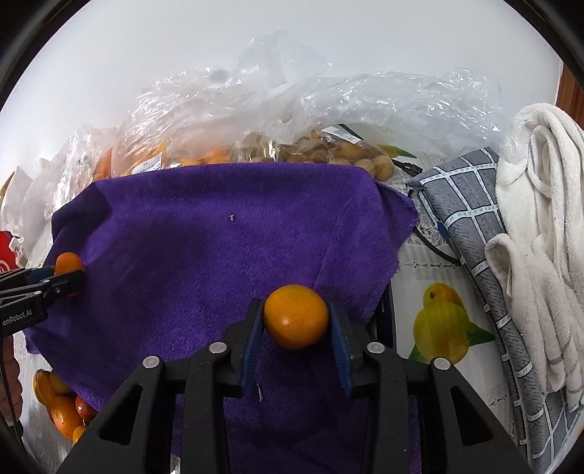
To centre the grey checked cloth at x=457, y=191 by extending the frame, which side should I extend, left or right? right
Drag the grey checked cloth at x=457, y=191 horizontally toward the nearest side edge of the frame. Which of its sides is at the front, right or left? right
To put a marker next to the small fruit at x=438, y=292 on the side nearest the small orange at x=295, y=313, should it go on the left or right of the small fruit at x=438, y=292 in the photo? left
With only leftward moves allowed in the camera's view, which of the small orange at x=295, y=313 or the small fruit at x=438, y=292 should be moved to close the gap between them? the small fruit
